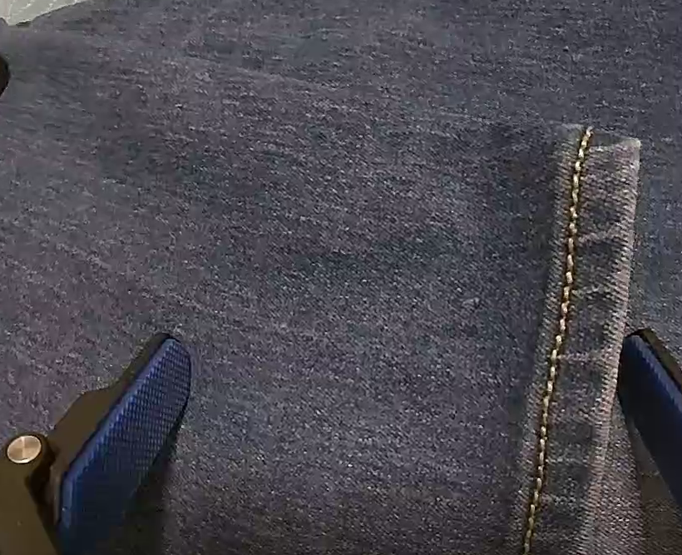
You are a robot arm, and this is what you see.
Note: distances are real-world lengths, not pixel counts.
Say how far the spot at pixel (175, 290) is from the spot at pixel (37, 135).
0.078 m

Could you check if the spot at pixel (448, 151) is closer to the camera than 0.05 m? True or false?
False

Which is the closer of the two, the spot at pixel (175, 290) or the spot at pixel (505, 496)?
The spot at pixel (505, 496)

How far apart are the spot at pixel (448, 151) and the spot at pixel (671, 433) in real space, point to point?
0.076 m

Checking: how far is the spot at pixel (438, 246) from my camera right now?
0.106 m

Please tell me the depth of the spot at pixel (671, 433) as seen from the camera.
0.074 m

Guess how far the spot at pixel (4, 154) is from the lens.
0.138 m

